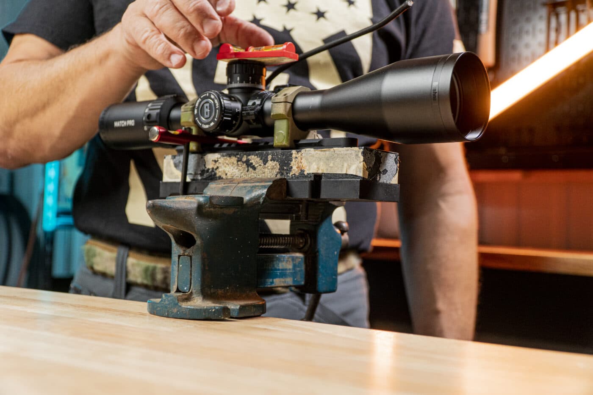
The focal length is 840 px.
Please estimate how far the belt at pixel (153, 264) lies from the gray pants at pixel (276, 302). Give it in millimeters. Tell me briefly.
My estimate is 152 millimetres.

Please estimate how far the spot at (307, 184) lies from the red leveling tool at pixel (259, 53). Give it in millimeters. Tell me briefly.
My estimate is 145 millimetres.

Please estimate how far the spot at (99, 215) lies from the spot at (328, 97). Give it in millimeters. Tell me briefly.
My estimate is 430 millimetres.

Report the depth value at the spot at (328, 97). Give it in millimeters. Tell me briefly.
That's 737 millimetres.

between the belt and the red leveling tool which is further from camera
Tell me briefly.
The belt is further.

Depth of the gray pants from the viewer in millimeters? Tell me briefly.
The gray pants sits about 1001 millimetres away.

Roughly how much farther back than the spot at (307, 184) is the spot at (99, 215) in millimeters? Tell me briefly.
The spot at (99, 215) is 323 millimetres farther back.

